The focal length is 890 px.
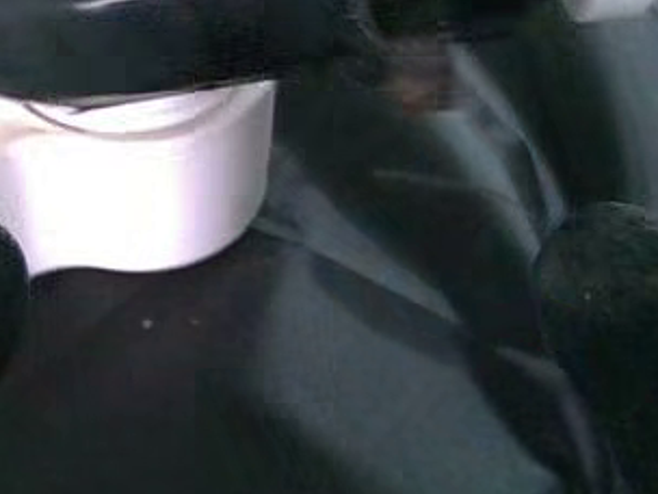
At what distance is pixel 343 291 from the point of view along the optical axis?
0.18m

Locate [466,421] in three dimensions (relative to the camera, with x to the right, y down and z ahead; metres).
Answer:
(0.024, 0.031, 0.163)

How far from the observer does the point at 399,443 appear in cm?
15.8

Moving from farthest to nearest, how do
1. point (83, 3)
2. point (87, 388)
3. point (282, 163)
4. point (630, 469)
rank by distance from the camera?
1. point (282, 163)
2. point (87, 388)
3. point (83, 3)
4. point (630, 469)

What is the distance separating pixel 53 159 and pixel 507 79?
0.402 feet

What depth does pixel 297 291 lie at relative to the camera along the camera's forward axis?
0.18 meters

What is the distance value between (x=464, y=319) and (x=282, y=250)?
4.0 centimetres

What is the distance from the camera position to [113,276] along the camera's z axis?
180 mm

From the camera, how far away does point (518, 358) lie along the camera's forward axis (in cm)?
17.2

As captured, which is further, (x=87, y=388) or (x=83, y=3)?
(x=87, y=388)

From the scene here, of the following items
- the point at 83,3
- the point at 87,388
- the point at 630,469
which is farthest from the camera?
the point at 87,388

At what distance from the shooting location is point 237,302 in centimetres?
17.8

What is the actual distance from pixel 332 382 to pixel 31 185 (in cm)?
6.7

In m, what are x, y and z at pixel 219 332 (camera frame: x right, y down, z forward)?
(-0.022, 0.017, 0.173)

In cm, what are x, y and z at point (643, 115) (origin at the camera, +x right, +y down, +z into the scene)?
(7.8, -3.3, 23.2)

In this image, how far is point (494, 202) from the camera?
0.20 metres

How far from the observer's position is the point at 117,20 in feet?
0.37

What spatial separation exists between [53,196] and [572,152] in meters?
0.12

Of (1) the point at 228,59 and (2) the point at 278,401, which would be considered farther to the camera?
(2) the point at 278,401

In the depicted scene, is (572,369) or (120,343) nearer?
(572,369)

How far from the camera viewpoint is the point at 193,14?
111 millimetres

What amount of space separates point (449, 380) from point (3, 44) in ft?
0.33

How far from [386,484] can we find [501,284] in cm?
5.1
